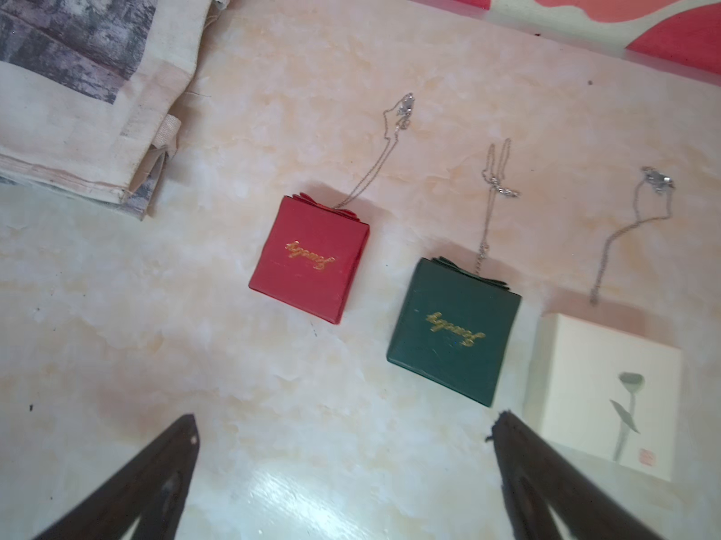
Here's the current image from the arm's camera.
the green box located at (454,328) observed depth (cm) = 25.0
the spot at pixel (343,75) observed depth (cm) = 33.1
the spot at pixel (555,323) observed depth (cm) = 25.3
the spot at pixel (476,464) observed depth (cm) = 26.6
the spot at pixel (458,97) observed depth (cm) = 32.2
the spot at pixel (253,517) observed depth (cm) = 26.2
